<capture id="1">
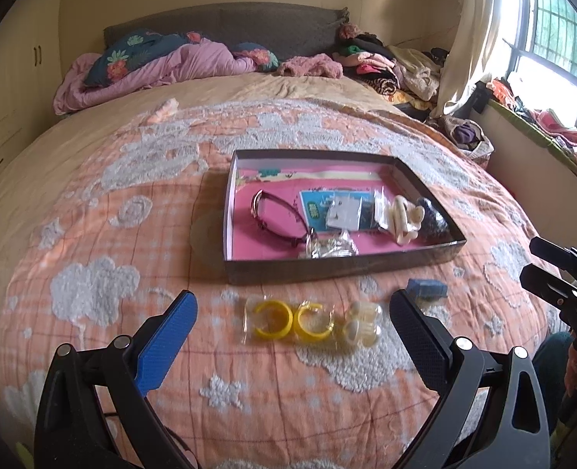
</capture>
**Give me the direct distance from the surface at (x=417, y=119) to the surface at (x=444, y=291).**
175.3 cm

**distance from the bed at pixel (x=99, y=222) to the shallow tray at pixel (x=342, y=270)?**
34.7 cm

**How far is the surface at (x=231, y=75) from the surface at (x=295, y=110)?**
86.0 cm

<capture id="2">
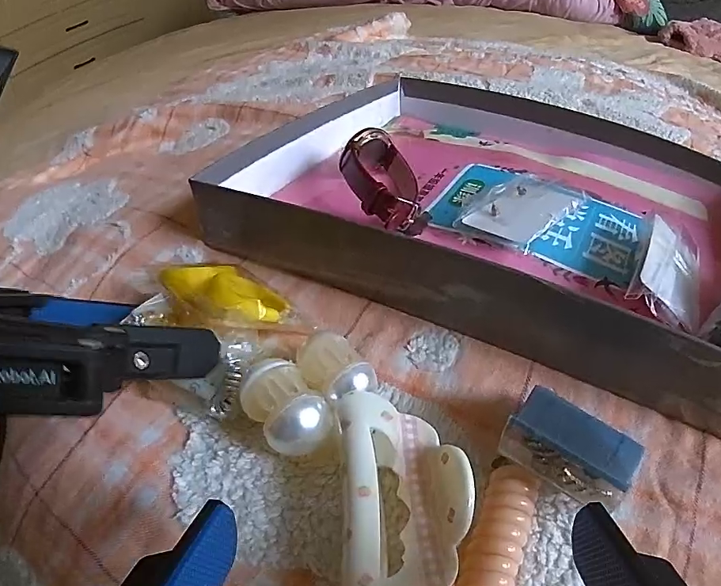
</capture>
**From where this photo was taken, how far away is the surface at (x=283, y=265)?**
23.5 cm

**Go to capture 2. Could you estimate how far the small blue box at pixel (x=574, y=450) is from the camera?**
12.7 cm

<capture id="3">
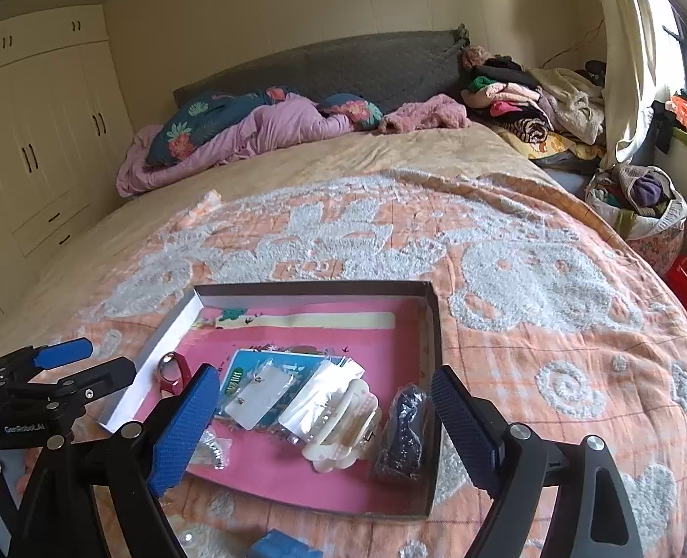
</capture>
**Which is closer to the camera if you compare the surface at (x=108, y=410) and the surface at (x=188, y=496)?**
the surface at (x=188, y=496)

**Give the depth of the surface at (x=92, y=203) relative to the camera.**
176.4 cm

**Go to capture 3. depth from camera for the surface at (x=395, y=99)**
161.6 cm

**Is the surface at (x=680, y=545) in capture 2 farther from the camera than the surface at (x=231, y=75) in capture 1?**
no

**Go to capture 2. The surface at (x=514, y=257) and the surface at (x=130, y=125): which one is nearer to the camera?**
the surface at (x=514, y=257)

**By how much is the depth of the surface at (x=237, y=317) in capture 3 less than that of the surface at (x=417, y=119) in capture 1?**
110.2 cm

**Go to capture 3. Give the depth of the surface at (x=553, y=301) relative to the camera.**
28.9 cm

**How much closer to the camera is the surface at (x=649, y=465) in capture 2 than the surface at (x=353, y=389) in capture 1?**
2.7 cm

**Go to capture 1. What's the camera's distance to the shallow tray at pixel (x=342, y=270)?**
23.9 cm

